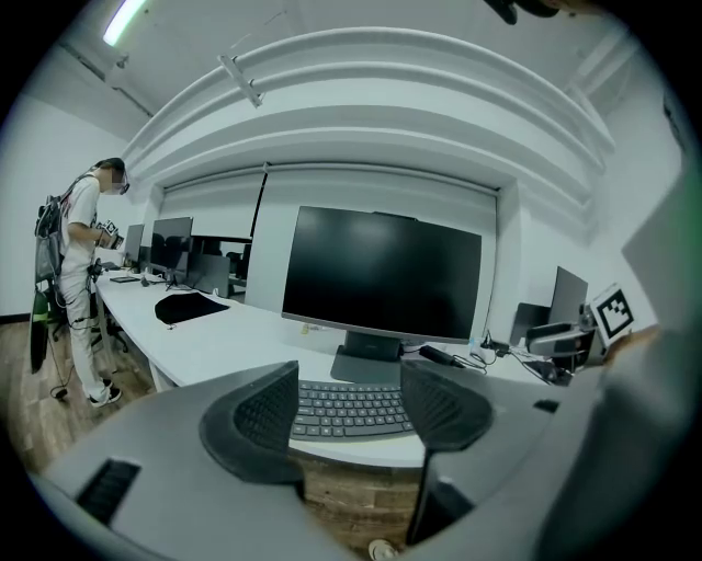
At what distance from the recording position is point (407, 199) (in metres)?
0.994

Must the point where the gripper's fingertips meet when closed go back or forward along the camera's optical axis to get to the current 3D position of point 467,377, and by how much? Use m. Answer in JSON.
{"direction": "back", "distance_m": 0.054}

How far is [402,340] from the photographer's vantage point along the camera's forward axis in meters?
0.550

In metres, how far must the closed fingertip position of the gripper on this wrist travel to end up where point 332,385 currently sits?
0.274

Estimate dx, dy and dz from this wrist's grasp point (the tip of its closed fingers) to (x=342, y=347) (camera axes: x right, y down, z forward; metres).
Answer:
(-0.034, 0.179, 0.431)

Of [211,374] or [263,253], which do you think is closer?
[211,374]

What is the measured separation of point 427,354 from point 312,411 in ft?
1.550

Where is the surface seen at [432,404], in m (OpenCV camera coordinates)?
(0.038, 0.058, 0.061)

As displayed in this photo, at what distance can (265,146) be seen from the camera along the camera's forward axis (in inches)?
34.90

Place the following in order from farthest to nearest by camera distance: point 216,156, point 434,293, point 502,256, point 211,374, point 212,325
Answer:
point 216,156, point 502,256, point 212,325, point 434,293, point 211,374

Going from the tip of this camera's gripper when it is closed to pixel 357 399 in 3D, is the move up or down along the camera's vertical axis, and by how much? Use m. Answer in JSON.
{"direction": "down", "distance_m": 0.186}

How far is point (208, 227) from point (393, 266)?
1671 millimetres

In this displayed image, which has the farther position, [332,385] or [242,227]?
[242,227]

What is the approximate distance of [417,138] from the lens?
0.764 metres

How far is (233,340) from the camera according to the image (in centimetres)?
45.0

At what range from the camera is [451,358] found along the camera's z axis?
1.604ft

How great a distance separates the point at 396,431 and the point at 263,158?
160.5cm

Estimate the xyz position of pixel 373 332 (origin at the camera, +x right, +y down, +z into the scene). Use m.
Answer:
(0.060, 0.138, 0.420)

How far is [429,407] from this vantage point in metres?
0.063

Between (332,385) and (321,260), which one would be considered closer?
(332,385)

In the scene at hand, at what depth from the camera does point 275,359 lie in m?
0.406

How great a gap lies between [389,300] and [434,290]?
125 millimetres

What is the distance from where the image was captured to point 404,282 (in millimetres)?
419

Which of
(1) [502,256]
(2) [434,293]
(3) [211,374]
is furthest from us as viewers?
(1) [502,256]

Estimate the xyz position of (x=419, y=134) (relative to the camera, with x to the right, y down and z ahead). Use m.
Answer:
(0.428, -0.907, 0.785)

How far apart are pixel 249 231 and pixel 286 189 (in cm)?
43.4

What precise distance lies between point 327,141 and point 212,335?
1.152 meters
